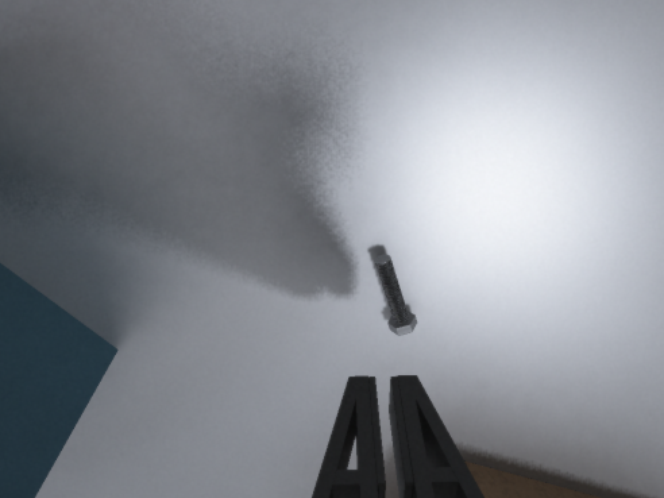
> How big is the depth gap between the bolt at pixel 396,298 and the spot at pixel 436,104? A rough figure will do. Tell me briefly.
Looks like 21 mm.
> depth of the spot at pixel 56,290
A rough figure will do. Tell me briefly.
Somewhere near 145 mm.
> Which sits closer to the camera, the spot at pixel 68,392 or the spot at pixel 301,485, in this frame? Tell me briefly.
I'd say the spot at pixel 68,392.
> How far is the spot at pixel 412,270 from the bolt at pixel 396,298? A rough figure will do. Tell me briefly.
Just about 10 mm.
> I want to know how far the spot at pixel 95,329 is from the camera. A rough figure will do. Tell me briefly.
That's 152 mm.
